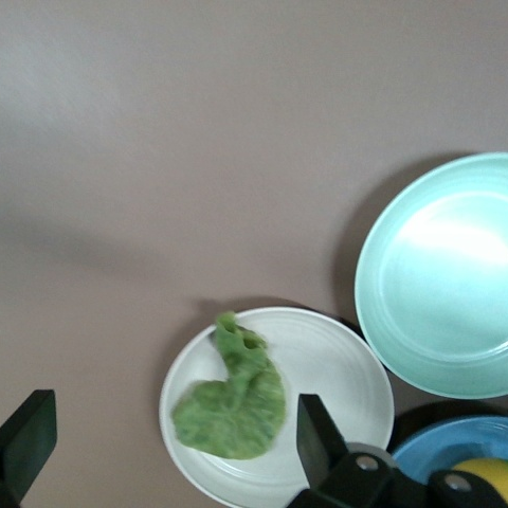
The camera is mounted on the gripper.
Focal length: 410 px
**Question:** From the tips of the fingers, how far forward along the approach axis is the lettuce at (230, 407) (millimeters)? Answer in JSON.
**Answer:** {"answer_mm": 185}

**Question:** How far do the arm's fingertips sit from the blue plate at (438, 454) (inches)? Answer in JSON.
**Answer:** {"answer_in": 12.4}

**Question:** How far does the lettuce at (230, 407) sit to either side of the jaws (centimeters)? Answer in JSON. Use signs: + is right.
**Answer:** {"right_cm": 3.3}

